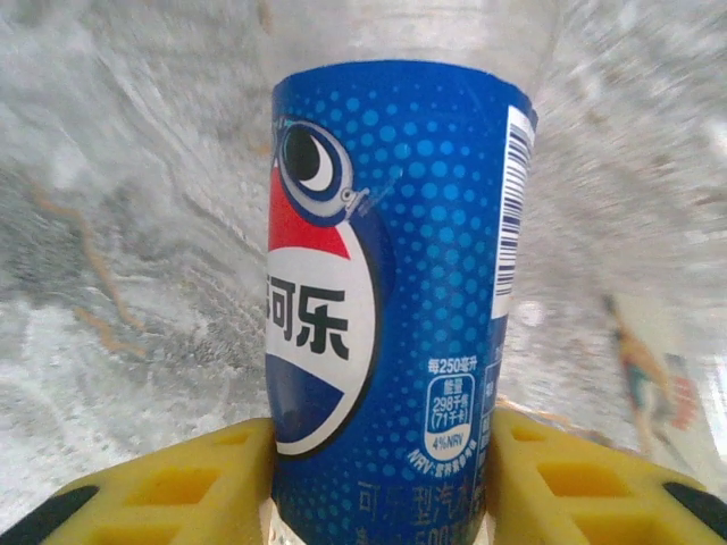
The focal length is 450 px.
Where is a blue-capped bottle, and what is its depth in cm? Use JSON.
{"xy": [404, 116], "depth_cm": 5.5}
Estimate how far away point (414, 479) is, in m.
0.065
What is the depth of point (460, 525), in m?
0.073
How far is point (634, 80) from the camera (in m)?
0.180
